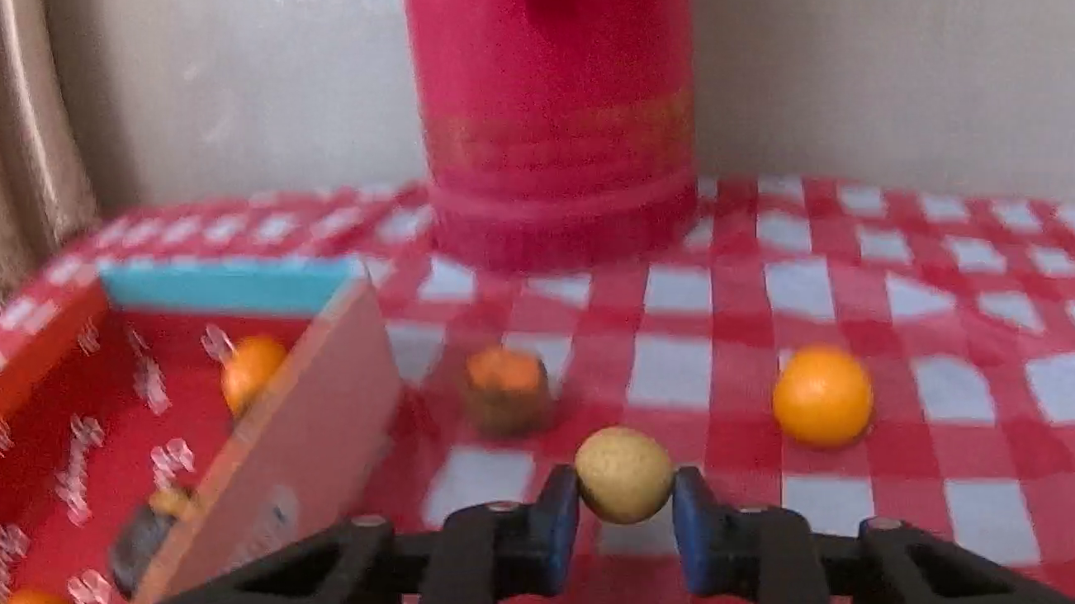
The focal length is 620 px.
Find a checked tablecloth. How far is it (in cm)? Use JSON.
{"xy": [1014, 436], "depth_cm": 19.4}
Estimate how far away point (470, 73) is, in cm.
24.8
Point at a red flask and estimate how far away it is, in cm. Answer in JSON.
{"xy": [551, 24], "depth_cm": 22.7}
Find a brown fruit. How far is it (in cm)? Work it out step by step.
Location: (508, 395)
Endpoints: (495, 347), (517, 436)
Size in the image = sqrt((517 - 495)**2 + (436 - 347)**2) = 92 px
Physical size ~ 3.2 cm
Depth = focal length * physical size / size in the image = 620 * 3.2 / 92 = 21.6 cm
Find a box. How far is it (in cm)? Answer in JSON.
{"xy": [312, 436], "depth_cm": 16.1}
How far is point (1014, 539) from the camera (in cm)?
16.0
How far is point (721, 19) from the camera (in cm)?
35.3
